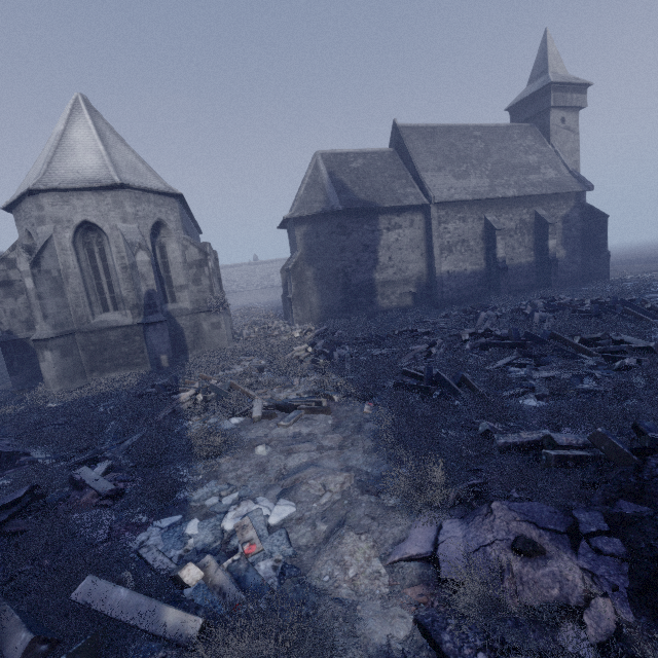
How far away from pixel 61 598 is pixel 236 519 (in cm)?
182

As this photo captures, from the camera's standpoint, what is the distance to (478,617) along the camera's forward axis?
2.68m

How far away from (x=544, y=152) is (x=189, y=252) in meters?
27.4

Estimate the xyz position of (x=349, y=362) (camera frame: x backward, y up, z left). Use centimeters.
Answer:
(-1024, -104, -62)

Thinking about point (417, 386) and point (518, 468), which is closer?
point (518, 468)

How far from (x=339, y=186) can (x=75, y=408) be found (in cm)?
1811

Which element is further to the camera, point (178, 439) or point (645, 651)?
point (178, 439)

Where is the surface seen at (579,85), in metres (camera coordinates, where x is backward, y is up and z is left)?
(-25.78, 19.05, -19.62)

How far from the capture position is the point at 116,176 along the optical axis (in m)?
12.7

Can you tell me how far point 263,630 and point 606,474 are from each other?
3.97 meters

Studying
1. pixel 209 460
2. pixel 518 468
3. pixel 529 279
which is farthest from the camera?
pixel 529 279

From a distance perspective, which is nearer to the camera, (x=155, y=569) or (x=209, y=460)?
(x=155, y=569)

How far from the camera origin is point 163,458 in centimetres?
580

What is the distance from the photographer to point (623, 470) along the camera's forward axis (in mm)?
3465

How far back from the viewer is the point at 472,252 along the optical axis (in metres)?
22.5

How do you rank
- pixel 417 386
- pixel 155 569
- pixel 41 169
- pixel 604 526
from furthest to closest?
pixel 41 169 → pixel 417 386 → pixel 155 569 → pixel 604 526

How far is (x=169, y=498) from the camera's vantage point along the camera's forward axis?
4.81 m

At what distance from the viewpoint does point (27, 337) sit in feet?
44.4

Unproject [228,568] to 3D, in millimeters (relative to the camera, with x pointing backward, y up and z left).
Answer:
(-3586, -2605, 1093)

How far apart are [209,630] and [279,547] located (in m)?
1.28

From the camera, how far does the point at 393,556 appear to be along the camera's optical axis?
3.51m

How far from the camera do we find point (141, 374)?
11633mm

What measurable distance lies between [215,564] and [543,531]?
3356 millimetres
